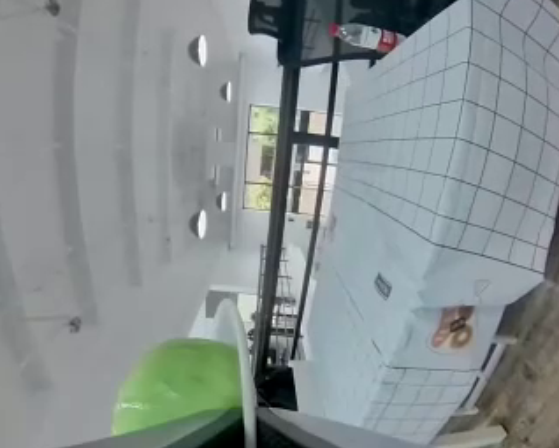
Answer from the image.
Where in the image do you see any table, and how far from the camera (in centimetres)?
(463,153), 40.2 cm
